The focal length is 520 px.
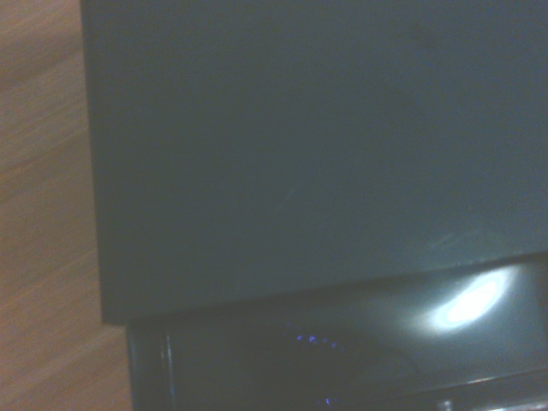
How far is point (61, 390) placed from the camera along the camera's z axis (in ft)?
0.87

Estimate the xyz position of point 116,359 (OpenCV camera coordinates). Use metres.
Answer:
(-0.080, 0.077, 0.270)

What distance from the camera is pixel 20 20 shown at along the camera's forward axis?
1.012ft

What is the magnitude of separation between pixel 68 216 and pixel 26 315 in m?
0.06

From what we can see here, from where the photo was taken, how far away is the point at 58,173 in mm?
290

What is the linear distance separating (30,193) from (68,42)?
9.3 cm

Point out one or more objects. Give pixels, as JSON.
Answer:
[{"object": "top drawer", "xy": [342, 342]}]

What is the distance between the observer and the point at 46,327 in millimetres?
272

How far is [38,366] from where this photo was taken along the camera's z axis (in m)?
0.27

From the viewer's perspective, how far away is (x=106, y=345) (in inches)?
10.69

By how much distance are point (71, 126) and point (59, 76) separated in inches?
1.24

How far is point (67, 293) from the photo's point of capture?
10.87 inches

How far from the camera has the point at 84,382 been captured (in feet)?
0.88

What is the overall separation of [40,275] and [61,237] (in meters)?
0.02

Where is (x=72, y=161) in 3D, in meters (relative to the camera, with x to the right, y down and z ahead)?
(-0.112, -0.028, 0.293)
